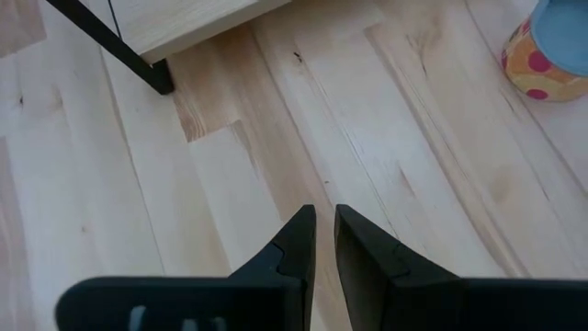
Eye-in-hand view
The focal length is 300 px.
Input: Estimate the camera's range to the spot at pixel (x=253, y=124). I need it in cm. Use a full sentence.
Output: The distance from the camera to the spot at pixel (x=253, y=124) is 21.9 centimetres.
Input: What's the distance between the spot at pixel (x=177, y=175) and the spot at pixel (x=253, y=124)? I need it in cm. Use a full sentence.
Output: In the real scene, the spot at pixel (x=177, y=175) and the spot at pixel (x=253, y=124) are separated by 6.6 centimetres, point to point.
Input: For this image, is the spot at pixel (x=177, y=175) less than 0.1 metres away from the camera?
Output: No
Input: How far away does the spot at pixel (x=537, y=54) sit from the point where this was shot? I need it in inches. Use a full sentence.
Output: The distance between the lens and the spot at pixel (x=537, y=54) is 7.0 inches.
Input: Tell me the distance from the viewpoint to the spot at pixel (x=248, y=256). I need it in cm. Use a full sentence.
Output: The z-distance from the camera to the spot at pixel (x=248, y=256) is 19.8 centimetres.
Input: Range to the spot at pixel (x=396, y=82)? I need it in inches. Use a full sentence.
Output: The camera is separated from the spot at pixel (x=396, y=82) by 8.4 inches.
